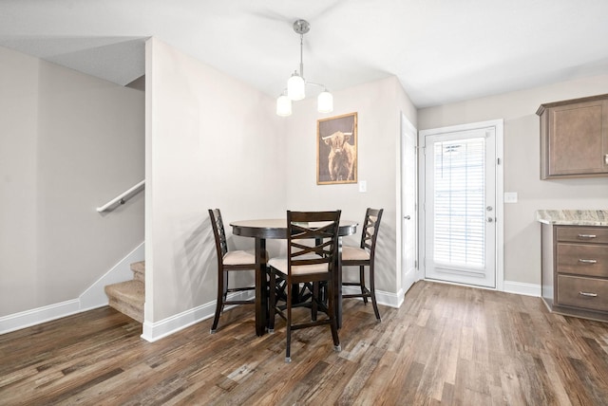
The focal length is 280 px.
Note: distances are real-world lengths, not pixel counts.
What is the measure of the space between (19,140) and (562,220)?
4.88 m

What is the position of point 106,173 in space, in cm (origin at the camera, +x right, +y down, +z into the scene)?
(-208, -32, 294)

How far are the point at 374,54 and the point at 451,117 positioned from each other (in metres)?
1.75

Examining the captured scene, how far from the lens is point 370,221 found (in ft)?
9.16

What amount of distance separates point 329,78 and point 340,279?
203 centimetres

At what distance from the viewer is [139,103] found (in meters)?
3.20

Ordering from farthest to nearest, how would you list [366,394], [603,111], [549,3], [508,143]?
[508,143] > [603,111] > [549,3] > [366,394]

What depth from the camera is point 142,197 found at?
10.6 feet

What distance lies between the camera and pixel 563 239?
2.59m

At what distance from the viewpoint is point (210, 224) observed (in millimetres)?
2619

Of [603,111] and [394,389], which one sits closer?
[394,389]

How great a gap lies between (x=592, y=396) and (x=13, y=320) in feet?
13.3

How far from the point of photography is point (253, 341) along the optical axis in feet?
6.94

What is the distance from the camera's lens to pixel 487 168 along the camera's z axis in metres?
3.36

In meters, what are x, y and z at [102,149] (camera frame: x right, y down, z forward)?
(-2.10, -0.56, 2.90)

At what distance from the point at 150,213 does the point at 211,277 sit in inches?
32.8

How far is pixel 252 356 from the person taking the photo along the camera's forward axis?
1.91m

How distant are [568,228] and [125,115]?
15.1ft

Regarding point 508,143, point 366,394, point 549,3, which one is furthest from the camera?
point 508,143

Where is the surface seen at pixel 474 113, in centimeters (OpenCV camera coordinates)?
(212, -112, 347)

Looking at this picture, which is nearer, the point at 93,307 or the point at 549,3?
the point at 549,3

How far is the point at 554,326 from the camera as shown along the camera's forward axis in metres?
2.35

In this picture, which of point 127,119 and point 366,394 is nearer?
point 366,394
